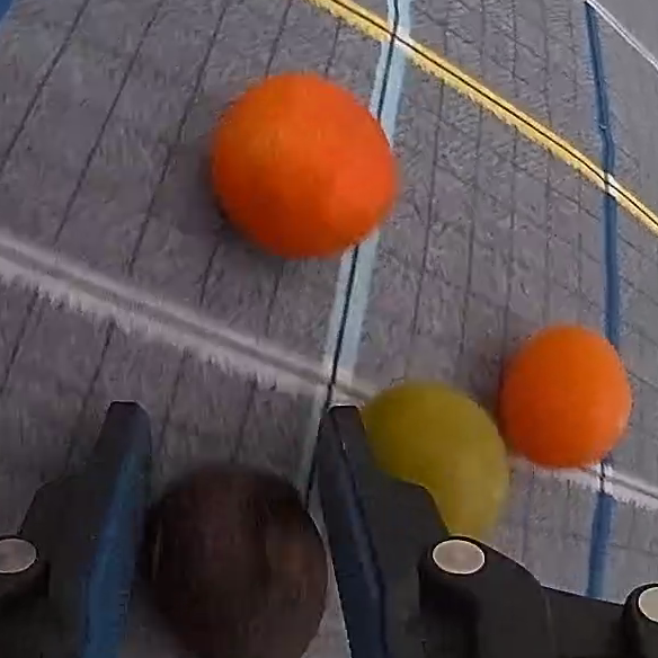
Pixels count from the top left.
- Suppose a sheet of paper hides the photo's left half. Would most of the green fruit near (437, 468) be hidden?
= no
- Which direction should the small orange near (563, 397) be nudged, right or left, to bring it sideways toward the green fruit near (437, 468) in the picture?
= left
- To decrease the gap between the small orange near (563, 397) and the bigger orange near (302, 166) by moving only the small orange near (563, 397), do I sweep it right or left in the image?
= left
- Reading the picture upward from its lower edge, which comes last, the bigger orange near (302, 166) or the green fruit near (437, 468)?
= the bigger orange
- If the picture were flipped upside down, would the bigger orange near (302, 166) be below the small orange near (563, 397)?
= yes
